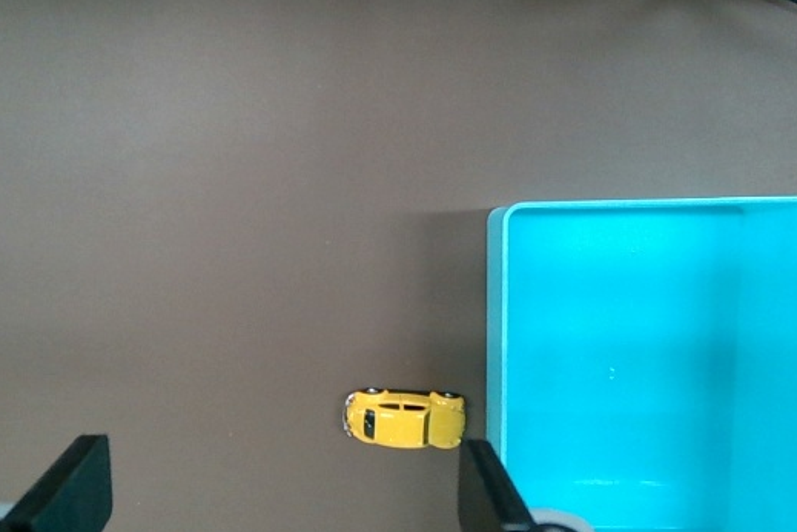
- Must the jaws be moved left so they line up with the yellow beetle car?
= no
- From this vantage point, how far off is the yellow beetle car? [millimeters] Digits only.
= 513
